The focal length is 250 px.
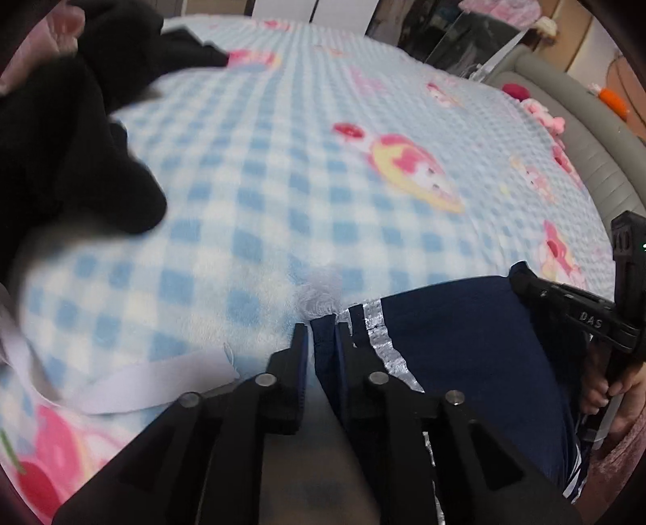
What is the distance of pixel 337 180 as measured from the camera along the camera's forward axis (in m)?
0.156

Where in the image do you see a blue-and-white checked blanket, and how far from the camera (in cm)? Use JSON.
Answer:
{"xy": [323, 170], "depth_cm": 15.8}

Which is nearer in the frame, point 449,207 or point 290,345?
point 290,345

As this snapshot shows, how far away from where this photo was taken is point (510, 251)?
187 millimetres

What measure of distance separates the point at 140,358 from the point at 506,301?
0.210 metres

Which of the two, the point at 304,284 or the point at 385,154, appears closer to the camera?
the point at 304,284

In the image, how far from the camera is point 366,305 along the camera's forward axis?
0.374 feet

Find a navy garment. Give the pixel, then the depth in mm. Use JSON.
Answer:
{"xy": [464, 347], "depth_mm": 115}

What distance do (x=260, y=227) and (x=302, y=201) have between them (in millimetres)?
34

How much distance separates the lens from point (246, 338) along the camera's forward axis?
8.7 centimetres

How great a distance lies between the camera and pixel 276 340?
9.1 cm

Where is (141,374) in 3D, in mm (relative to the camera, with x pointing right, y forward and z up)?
(-61, 64, -36)

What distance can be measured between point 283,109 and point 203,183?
131 millimetres

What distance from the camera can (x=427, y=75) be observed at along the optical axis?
61.2 centimetres

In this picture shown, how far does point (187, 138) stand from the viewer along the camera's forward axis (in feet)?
0.481

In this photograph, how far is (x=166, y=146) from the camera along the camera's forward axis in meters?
0.138

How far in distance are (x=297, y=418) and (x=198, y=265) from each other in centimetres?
6.7

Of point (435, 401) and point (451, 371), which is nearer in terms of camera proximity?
point (435, 401)

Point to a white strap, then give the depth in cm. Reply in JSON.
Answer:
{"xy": [162, 384], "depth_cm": 6.6}

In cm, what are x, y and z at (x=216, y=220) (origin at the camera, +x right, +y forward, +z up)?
(-4.5, 10.4, 2.1)
